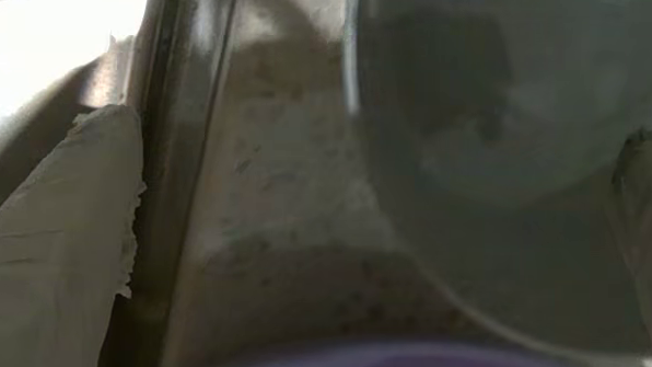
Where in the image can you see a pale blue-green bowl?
(551, 10)

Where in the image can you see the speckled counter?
(277, 229)

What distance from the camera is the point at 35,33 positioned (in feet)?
1.089

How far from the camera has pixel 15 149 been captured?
0.345 metres

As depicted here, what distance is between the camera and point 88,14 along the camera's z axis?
33.4cm

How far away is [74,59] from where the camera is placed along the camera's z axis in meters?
0.337

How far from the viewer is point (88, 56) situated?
33.8cm
